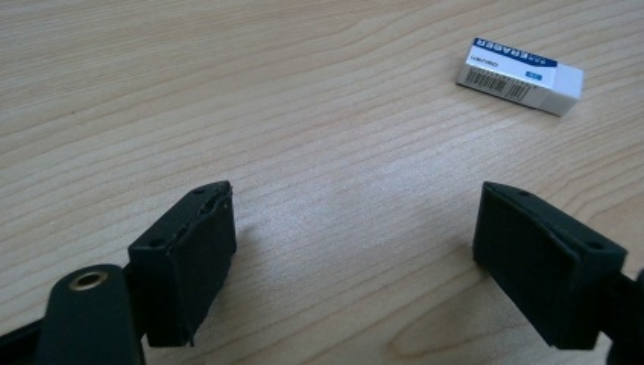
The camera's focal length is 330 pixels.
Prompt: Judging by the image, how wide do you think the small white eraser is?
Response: Approximately 0.7 in.

